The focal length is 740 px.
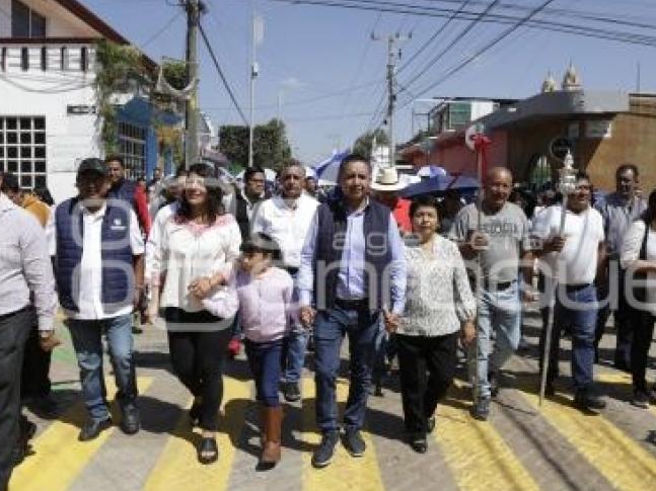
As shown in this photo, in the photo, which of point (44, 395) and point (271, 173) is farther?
point (271, 173)

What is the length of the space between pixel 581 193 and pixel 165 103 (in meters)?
15.5

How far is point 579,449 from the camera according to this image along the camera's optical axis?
500 cm

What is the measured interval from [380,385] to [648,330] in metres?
2.28

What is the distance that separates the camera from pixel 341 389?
6519 mm

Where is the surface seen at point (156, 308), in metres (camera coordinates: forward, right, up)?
(4.94, -1.14, -0.42)

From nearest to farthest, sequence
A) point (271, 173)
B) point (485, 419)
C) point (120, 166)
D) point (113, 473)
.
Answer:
point (113, 473)
point (485, 419)
point (120, 166)
point (271, 173)

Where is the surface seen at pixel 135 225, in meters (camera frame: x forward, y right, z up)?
(5.26, -1.36, 0.14)

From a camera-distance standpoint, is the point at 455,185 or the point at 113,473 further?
the point at 455,185

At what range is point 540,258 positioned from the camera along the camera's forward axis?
610 cm

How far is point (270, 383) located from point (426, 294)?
1.18 m

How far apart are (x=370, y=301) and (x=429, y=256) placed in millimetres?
548

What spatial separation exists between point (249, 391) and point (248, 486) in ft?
6.61

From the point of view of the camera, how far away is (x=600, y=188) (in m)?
18.9

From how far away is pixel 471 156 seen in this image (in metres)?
28.6

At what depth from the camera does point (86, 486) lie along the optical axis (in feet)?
14.3

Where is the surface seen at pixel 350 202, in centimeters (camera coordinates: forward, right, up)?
(474, 14, 27)

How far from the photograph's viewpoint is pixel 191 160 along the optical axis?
58.3ft

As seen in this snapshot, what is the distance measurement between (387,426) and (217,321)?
61.7 inches

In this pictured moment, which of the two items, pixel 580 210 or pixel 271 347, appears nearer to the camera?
pixel 271 347

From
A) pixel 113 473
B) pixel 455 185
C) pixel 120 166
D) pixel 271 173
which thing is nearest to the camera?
pixel 113 473

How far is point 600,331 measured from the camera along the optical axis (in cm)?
741

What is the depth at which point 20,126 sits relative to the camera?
1698 centimetres
